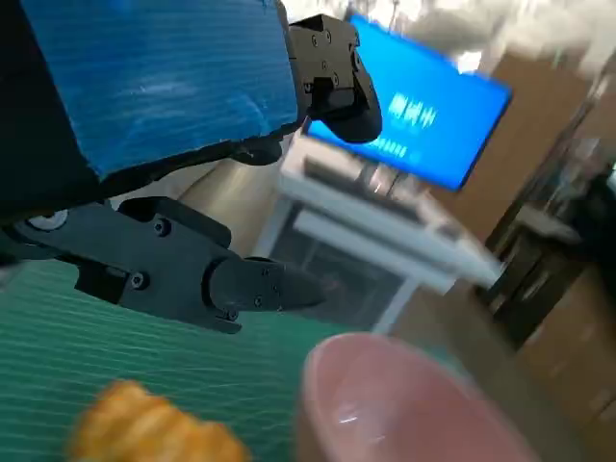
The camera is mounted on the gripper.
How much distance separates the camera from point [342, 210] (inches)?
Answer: About 36.6 inches.
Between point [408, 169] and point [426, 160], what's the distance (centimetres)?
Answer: roughly 5.2 centimetres
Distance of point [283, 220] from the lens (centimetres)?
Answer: 98.5 centimetres, roughly.
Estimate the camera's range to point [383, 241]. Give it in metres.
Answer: Its depth is about 0.984 metres.
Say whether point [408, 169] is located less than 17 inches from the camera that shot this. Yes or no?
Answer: No
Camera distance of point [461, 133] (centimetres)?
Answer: About 94.7 centimetres from the camera.
